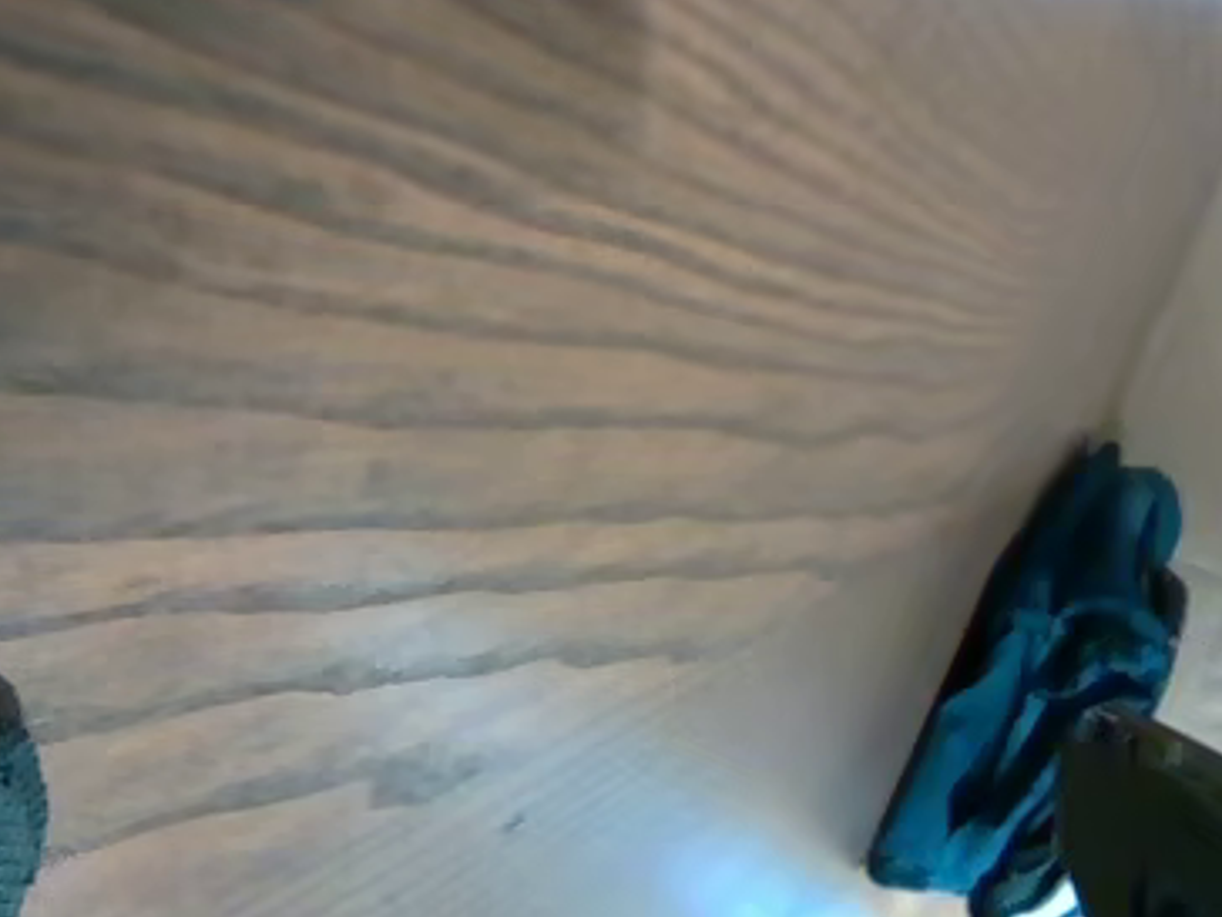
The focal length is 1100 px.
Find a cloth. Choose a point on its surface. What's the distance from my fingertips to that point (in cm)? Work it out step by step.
Where the fingertips would meet: pixel (534, 768), depth ≈ 9.5 cm
Cloth: pixel (1069, 646), depth ≈ 60.6 cm
Ahead = object depth - fingertip depth = 60.6 - 9.5 = 51.1 cm
Right of the fingertips ≈ 29.3 cm
Down from the fingertips ≈ 11.4 cm
Distance = sqrt(ahead^2 + right^2 + down^2) = sqrt(51.1^2 + 29.3^2 + 11.4^2) = 60.0 cm
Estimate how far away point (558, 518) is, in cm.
16.5
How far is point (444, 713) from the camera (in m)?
0.161
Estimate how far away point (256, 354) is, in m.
0.103
